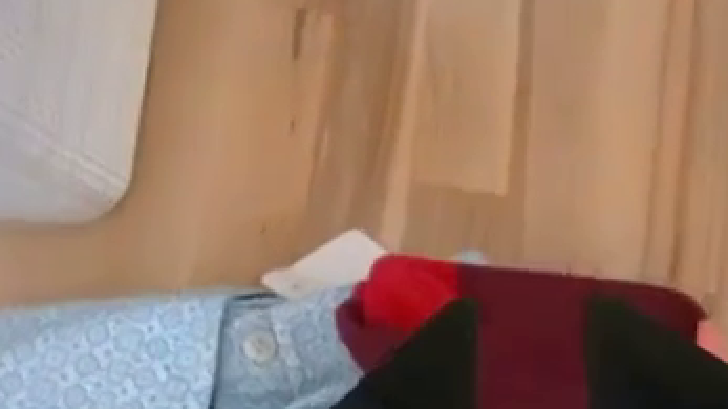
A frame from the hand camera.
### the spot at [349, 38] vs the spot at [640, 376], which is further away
My answer is the spot at [349, 38].

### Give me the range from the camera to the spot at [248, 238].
It's roughly 30.4 centimeters from the lens.

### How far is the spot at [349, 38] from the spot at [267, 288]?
It comes to 12.4 centimeters.

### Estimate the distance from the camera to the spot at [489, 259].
Around 28.9 centimeters.

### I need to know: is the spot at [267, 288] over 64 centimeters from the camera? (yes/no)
No.

